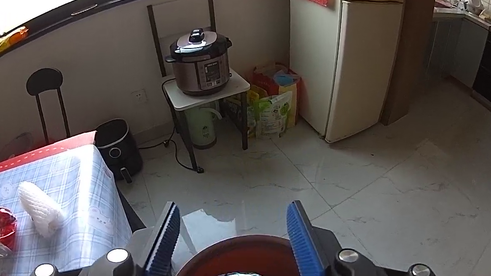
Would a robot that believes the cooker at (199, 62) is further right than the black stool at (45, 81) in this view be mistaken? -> No.
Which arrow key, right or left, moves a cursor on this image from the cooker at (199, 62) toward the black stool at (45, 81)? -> Left.
